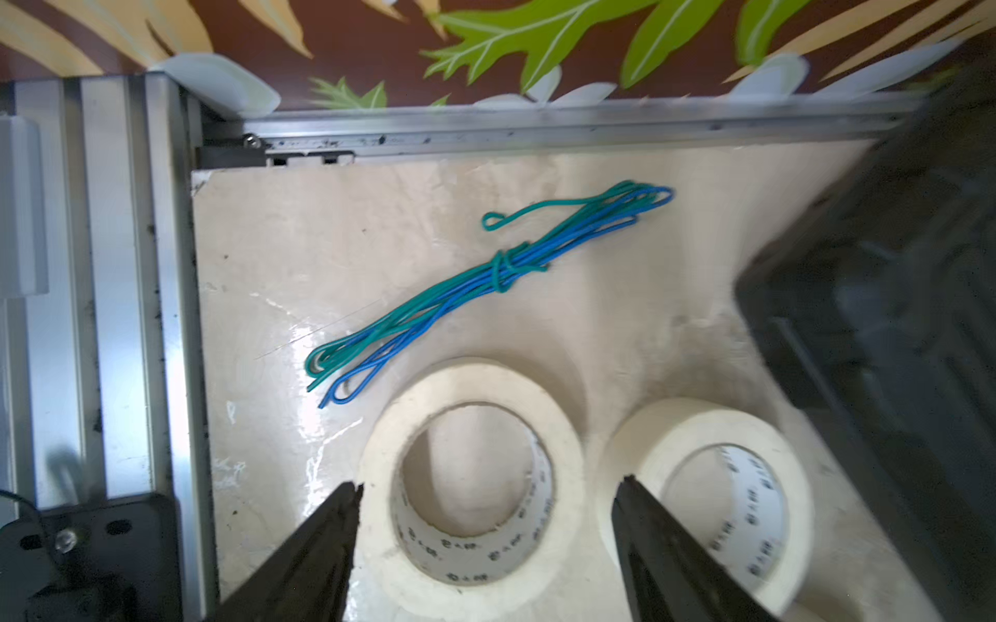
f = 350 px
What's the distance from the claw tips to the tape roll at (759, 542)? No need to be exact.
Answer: It measures 20 centimeters.
